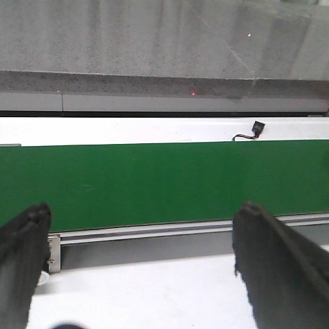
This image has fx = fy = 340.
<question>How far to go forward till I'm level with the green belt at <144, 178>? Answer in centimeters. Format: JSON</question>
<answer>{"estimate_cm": 31.0}</answer>
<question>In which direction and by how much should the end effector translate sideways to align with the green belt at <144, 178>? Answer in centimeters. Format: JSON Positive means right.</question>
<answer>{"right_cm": 0.4}</answer>
